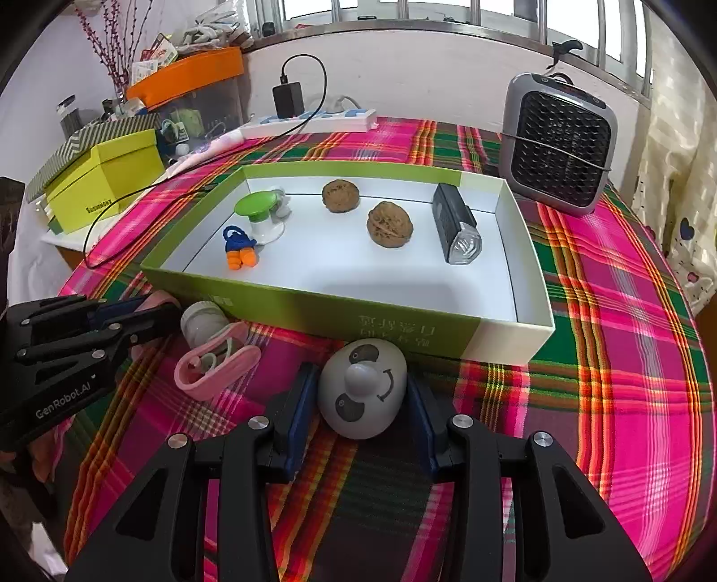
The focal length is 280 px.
the walnut @ [389, 225] grip opening: 1.2 inches
estimated depth of the walnut @ [389, 225]: 6.6 inches
the grey panda-face ball @ [362, 383] depth (from camera): 4.0 inches
